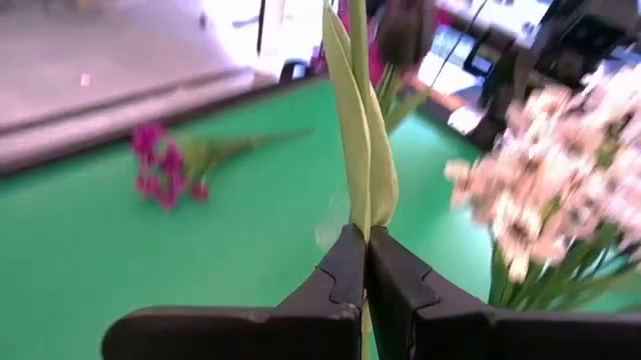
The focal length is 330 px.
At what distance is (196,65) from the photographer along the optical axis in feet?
8.152

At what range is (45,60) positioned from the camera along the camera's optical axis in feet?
6.837

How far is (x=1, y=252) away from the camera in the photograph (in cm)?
35.7

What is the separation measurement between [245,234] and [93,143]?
26.9cm

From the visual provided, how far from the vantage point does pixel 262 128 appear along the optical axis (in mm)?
606

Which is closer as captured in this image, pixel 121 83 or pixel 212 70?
pixel 121 83

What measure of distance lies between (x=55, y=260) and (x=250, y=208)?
0.233m

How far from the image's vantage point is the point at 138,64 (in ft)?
7.565

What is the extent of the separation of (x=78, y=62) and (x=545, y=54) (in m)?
2.700

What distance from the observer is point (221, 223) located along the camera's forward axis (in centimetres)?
44.7

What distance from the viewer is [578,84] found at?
327 mm

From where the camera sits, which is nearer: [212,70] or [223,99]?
[223,99]

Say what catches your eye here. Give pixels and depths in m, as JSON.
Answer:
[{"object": "green flower stem", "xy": [358, 120], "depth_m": 0.105}]

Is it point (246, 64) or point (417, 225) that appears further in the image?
point (246, 64)

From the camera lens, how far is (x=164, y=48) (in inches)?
99.83

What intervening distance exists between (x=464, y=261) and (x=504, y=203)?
333 millimetres

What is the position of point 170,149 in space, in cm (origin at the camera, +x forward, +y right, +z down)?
(46.5, -22.0, -4.8)

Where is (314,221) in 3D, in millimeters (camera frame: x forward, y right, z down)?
(486, -13, 58)
